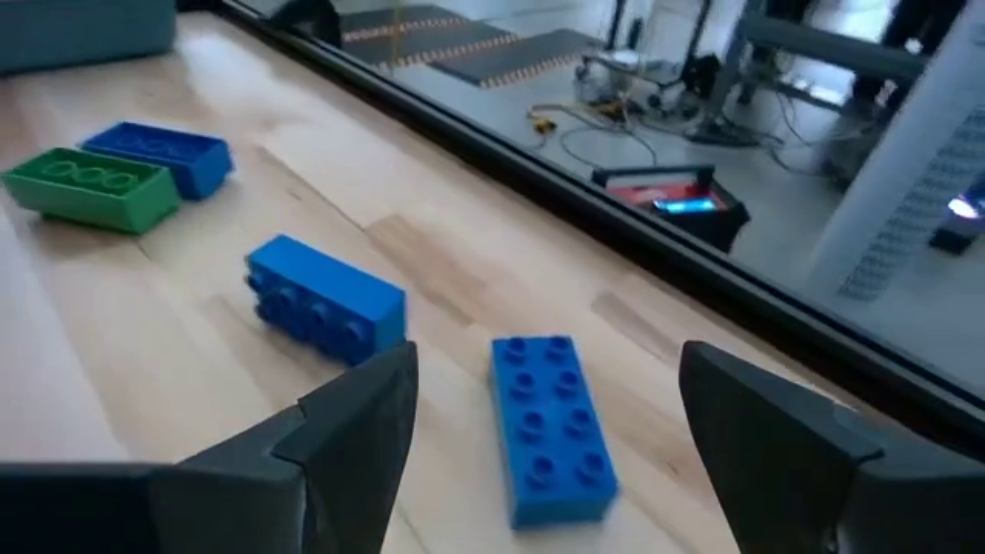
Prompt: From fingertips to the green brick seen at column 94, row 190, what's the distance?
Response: 253 mm

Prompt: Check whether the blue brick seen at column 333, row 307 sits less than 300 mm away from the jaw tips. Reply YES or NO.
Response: YES

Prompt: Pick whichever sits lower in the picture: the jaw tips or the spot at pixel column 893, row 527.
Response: the spot at pixel column 893, row 527

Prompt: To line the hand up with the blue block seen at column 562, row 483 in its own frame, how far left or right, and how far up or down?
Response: right: 9 mm / down: 56 mm

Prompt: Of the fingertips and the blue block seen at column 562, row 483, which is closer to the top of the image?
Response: the fingertips

